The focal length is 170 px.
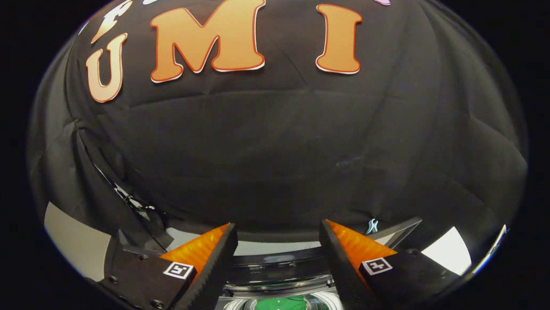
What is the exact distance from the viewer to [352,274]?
0.06 meters

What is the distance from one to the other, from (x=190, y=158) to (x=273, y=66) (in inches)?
19.69

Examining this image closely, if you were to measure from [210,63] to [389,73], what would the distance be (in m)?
0.63

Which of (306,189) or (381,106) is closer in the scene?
(381,106)

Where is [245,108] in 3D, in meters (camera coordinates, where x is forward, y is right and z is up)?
(0.543, -0.095, 0.173)

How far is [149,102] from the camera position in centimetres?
48.6

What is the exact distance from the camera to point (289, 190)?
0.77m

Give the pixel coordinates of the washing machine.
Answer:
[282,279]

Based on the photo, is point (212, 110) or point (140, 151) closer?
point (212, 110)

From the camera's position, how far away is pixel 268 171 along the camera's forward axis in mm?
698

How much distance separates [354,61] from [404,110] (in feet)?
1.06

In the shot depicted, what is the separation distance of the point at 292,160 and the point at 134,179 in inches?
32.80

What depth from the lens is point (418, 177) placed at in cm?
68.3

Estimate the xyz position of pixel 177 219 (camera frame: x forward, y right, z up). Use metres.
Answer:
(0.923, -0.632, -0.472)

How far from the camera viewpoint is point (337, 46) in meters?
0.43

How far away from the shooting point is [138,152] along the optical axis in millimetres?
606

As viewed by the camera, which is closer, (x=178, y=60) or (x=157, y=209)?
(x=178, y=60)

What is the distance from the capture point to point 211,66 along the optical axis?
1.468ft
